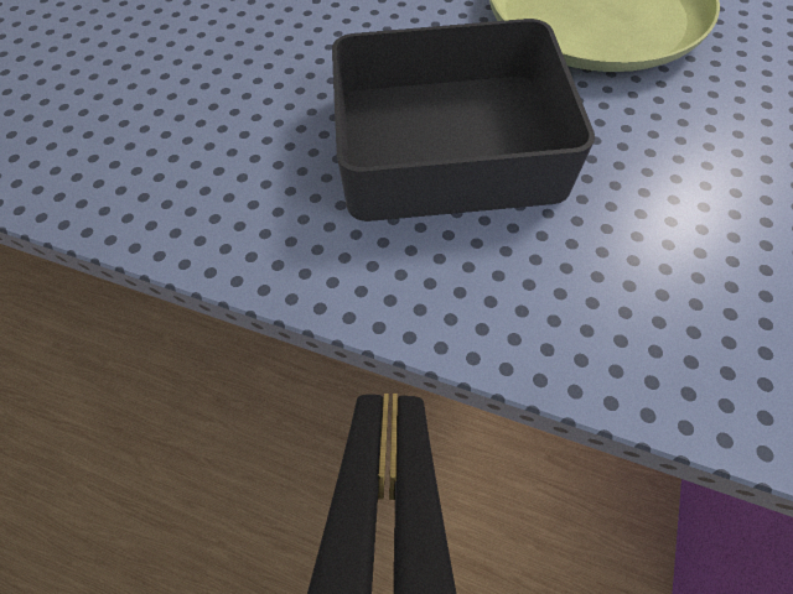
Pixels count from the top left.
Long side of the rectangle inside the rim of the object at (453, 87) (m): 0.145
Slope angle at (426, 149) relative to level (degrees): 0
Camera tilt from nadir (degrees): 28
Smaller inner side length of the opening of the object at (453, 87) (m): 0.120
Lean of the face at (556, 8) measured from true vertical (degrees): 90
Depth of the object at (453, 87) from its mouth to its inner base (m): 0.043
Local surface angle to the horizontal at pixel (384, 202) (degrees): 90
